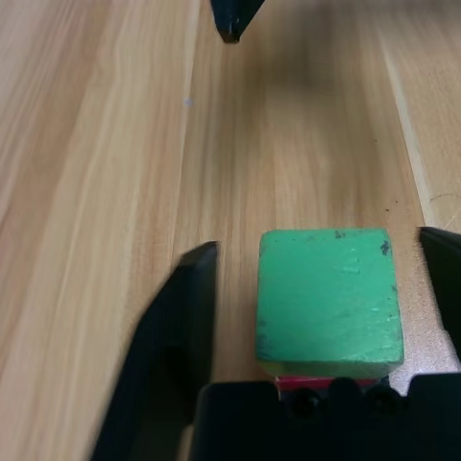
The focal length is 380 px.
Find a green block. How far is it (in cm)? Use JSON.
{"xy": [328, 296], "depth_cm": 11.6}
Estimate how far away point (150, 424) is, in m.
0.07
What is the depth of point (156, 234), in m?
0.21
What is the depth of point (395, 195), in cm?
21.2
